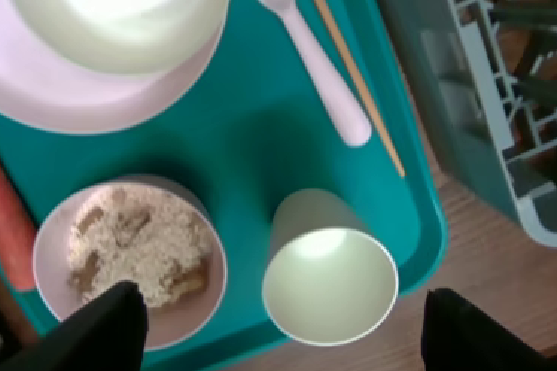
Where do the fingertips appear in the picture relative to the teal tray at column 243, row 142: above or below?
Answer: below
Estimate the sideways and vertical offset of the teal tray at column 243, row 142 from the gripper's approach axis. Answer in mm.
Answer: left 29 mm; down 78 mm
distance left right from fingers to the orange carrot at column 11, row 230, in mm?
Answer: left 179 mm
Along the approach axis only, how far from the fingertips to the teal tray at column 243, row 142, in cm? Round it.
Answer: 23 cm
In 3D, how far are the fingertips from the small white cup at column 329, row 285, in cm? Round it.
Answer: 21 cm
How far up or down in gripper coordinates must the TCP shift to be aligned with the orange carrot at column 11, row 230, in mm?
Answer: down 121 mm
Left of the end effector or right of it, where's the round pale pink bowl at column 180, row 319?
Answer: left
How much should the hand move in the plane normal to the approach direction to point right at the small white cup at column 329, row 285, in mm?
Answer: right 28 mm; down 143 mm
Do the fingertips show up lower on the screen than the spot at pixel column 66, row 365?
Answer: no
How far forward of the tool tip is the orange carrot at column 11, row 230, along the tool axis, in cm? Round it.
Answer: 18 cm
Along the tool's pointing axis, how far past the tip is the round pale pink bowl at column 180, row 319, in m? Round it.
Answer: 0.17 m
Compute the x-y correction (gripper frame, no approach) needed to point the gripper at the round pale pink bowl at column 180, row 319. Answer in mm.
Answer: left 71 mm; down 184 mm
